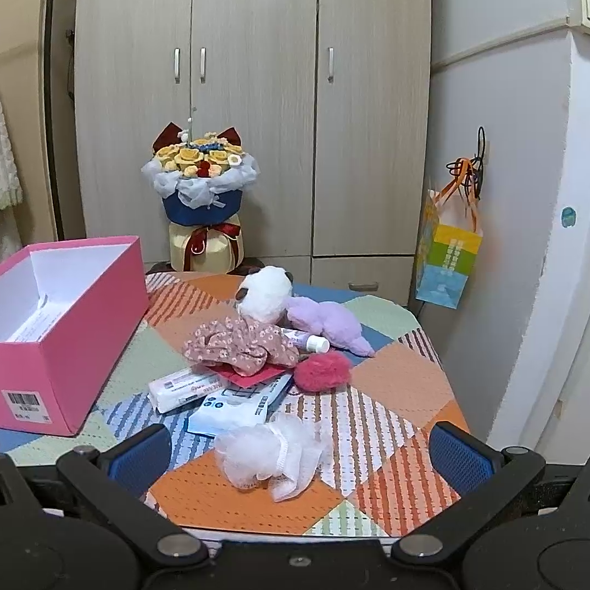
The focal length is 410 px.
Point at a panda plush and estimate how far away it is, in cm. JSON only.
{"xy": [266, 290], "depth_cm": 52.1}
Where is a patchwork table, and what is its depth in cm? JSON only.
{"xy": [404, 381], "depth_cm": 46.4}
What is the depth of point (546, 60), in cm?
51.6
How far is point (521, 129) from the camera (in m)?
0.65
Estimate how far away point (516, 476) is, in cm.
7.1
